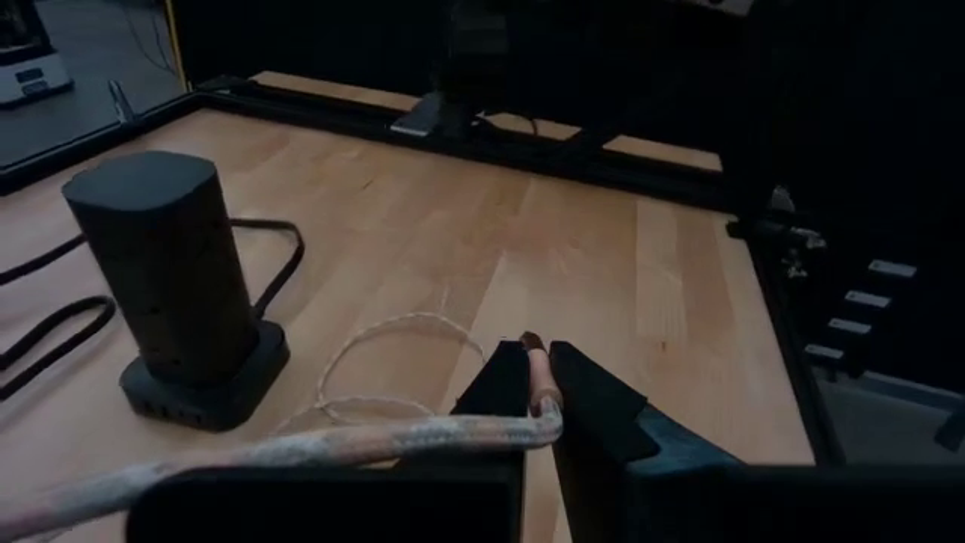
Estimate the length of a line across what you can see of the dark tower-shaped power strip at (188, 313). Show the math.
Actual size ~ 16.4 cm
Endpoints: (140, 152), (223, 429)
Size in pixels = sqrt((223 - 140)**2 + (429 - 152)**2) = 289 px
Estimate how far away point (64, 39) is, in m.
3.32
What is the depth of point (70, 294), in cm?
38.0
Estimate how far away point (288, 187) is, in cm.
53.6
